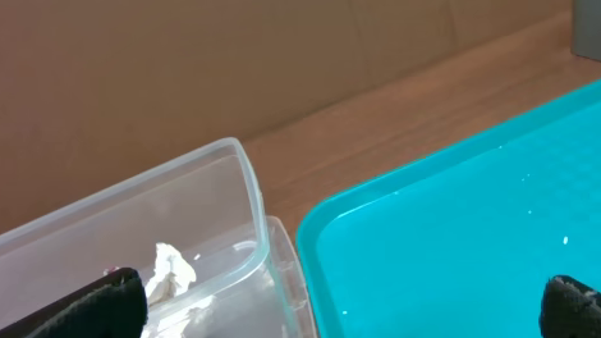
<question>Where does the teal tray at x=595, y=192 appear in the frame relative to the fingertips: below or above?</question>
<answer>above</answer>
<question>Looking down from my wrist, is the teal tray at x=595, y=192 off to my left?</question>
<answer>no</answer>
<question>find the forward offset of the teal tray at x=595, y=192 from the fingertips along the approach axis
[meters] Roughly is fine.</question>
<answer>0.20 meters</answer>
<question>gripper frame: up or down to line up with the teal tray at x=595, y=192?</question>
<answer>down</answer>
